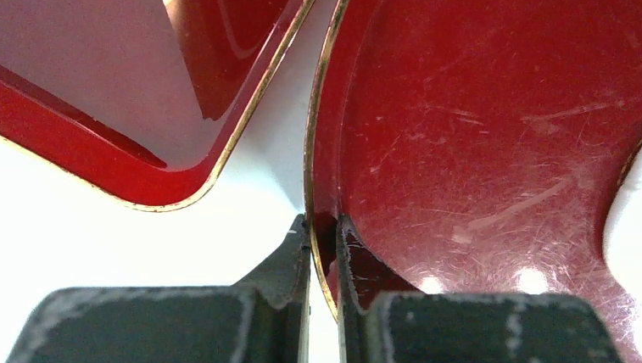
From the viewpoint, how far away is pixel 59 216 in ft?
0.55

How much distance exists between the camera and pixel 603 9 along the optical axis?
110mm

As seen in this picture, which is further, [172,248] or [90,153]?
[172,248]

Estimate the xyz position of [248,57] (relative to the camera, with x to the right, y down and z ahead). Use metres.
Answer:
(-0.026, -0.044, 0.129)

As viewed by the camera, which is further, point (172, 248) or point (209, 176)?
point (172, 248)

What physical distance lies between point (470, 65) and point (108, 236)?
169mm

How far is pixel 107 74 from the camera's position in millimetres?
136

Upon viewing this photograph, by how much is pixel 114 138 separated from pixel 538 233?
0.17 metres

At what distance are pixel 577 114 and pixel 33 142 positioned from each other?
0.631 feet

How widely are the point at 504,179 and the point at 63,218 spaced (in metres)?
0.19

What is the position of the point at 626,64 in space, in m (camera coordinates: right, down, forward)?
(0.101, -0.039, 0.117)

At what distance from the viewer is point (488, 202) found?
0.14 metres

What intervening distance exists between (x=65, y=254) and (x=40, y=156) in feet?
0.23

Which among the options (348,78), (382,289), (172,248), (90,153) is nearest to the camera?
(382,289)

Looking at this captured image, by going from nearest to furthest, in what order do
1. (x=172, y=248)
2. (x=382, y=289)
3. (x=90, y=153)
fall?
(x=382, y=289) < (x=90, y=153) < (x=172, y=248)

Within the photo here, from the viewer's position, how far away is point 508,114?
124 mm

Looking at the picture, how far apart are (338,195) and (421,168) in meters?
0.03

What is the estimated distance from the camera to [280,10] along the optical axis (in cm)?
12.1

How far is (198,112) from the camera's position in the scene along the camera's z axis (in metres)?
0.14

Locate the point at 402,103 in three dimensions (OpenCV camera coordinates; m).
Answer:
(0.027, -0.026, 0.121)

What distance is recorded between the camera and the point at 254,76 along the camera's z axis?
0.12 meters

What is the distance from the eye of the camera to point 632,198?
0.13 metres

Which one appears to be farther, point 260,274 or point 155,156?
point 155,156
